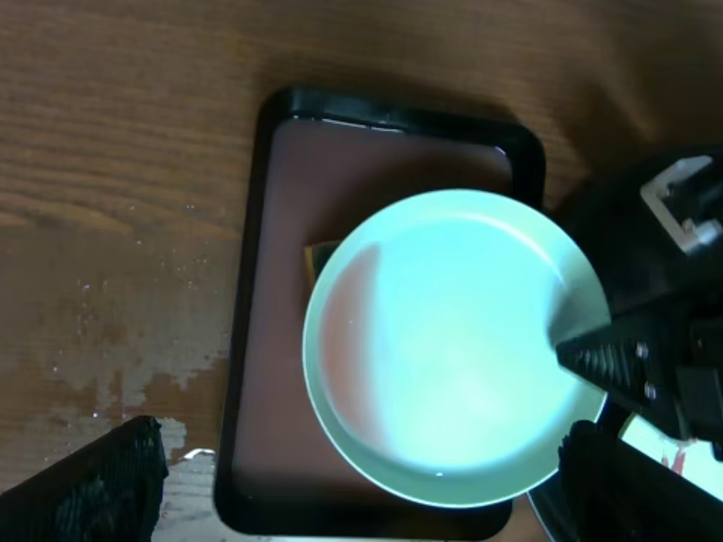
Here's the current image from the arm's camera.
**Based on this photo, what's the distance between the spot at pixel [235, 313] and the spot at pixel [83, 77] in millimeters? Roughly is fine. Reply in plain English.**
It comes to 183 mm.

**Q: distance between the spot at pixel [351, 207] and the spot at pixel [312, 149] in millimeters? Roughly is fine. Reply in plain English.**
Around 47 mm.

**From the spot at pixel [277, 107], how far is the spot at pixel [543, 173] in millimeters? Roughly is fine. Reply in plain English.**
Just about 184 mm.

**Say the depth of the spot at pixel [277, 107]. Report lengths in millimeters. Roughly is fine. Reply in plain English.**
It's 323 mm away.

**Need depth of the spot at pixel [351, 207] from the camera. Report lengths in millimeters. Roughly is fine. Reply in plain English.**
Estimated at 336 mm.

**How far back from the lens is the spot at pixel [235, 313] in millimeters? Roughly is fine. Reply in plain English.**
It's roughly 314 mm from the lens.

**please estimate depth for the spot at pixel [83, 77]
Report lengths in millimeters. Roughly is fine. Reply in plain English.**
It's roughly 316 mm from the lens.

